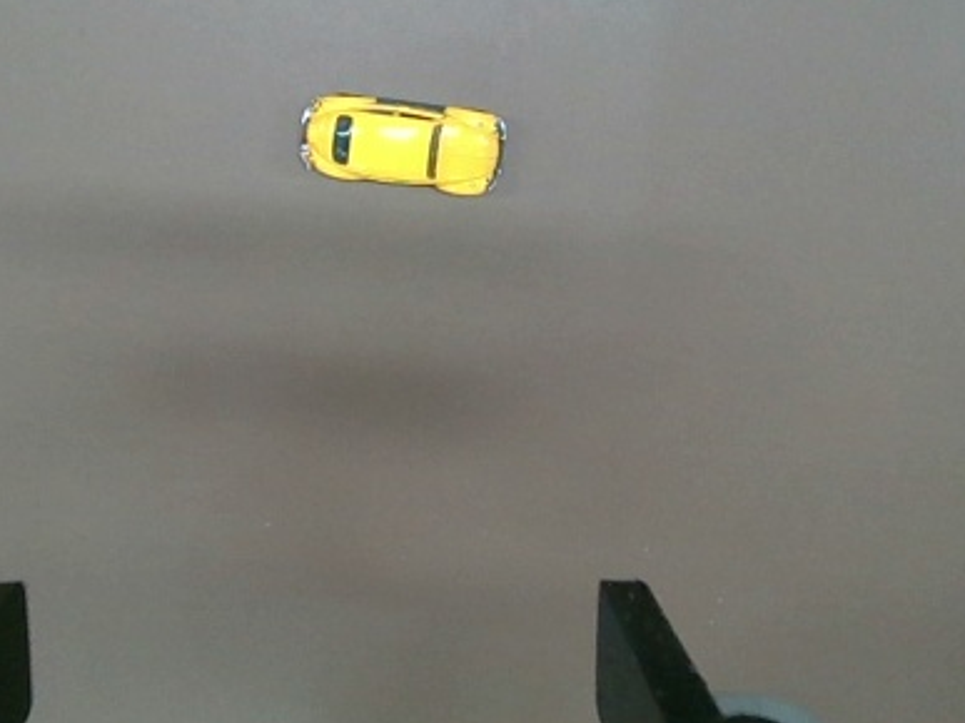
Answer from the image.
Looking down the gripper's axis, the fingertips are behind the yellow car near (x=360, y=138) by 14.2 in.
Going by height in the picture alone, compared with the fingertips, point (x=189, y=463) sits higher.
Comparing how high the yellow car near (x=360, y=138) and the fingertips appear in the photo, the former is higher.
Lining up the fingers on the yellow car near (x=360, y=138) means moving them 0.0 in right and 3.3 in up.
